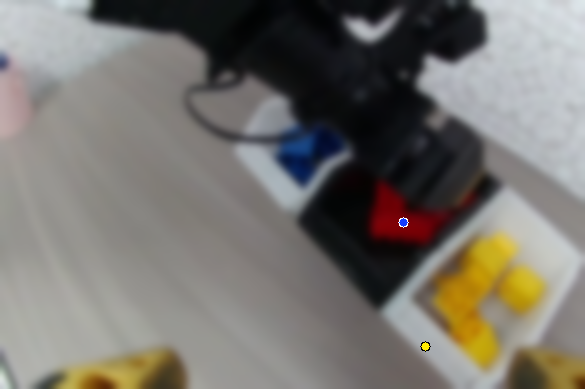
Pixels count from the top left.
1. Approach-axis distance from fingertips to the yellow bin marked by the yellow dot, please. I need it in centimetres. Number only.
14
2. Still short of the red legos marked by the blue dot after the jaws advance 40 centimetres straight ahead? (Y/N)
N
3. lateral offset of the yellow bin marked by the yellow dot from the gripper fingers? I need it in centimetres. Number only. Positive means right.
6
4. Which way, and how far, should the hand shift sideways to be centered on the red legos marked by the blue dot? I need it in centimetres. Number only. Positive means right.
5
